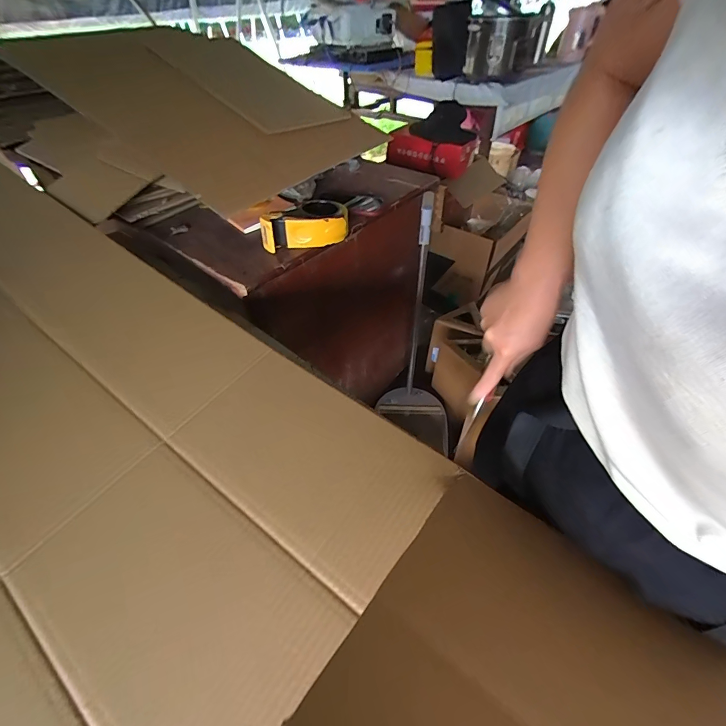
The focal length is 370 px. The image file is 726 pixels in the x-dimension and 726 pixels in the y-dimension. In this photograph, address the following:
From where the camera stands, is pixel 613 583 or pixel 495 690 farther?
pixel 613 583

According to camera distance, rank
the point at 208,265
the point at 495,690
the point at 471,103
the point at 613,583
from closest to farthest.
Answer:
the point at 495,690 < the point at 613,583 < the point at 208,265 < the point at 471,103

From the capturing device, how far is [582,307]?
0.781 ft

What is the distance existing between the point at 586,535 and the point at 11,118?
1416mm

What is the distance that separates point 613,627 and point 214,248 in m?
0.815

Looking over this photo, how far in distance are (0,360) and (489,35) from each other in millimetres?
1911

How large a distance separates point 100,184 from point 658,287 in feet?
3.491

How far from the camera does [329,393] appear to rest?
525 millimetres

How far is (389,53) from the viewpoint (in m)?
1.656

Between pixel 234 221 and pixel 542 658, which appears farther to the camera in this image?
pixel 234 221

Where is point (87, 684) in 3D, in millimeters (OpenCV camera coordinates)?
(-240, 280, 319)

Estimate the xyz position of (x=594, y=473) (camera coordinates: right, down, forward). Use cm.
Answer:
(20.0, 9.6, 31.6)

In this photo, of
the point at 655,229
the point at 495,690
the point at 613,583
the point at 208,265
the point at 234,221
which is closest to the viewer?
the point at 655,229

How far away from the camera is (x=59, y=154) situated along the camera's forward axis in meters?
0.823

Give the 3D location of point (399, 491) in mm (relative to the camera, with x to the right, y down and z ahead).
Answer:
(44, 154, 438)

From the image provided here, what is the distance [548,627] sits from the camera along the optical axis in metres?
0.310

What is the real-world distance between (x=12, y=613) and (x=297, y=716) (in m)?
0.318

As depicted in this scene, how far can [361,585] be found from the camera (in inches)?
14.46

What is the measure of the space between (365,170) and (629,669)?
1.083 meters

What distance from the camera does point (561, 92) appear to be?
6.266 feet

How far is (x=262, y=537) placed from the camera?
39.9cm

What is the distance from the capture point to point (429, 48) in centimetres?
172.6

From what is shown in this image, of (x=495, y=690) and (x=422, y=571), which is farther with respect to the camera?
(x=422, y=571)
